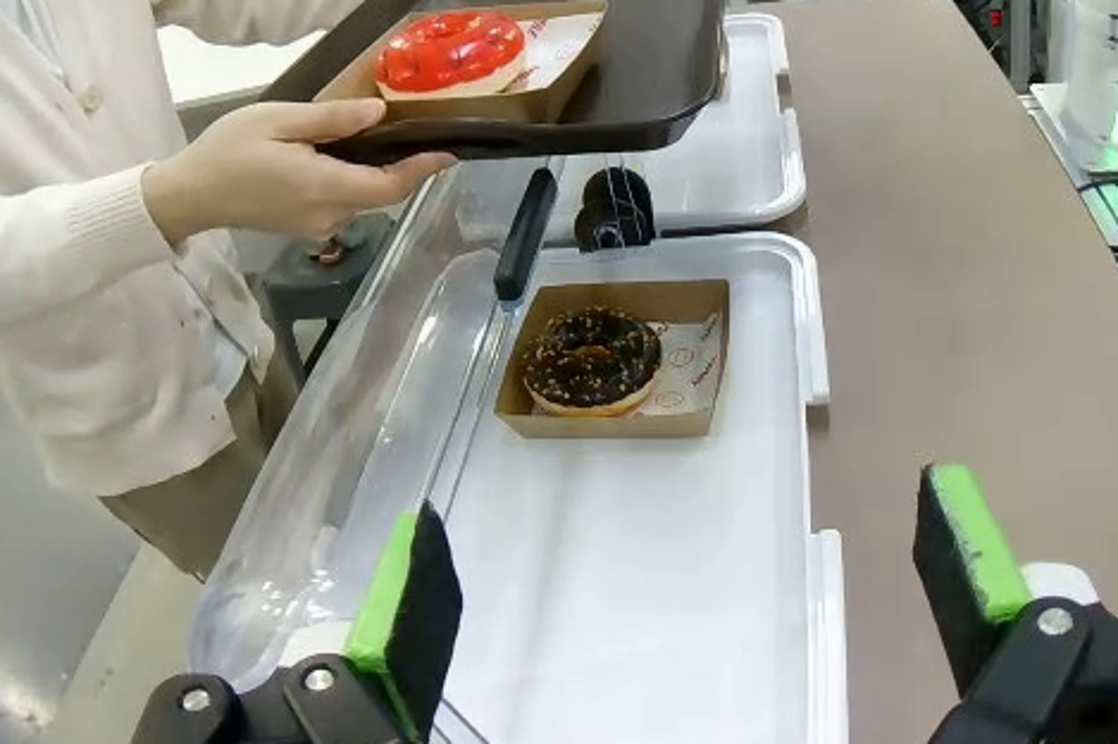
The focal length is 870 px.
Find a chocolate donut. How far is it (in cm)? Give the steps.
Position in the image: (587, 356)
Endpoints: (528, 357), (661, 357)
Size in pixels = 661 - 528 = 133 px
Physical size ≈ 8.8 cm
Depth = focal length × physical size / size in pixels = 870 × 8.8 / 133 = 57.6 cm
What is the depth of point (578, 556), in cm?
47.1
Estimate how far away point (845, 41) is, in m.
0.98
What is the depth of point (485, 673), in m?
0.41
